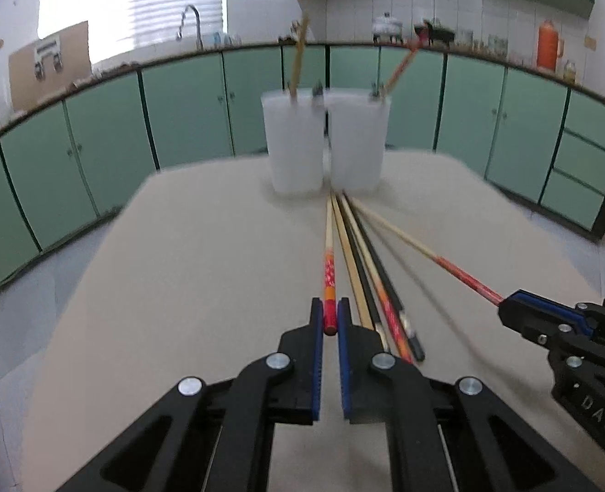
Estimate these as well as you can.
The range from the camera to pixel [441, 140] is 149.9 centimeters.
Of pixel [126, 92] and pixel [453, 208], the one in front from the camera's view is pixel [453, 208].
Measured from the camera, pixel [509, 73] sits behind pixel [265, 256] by 68.6 centimeters.
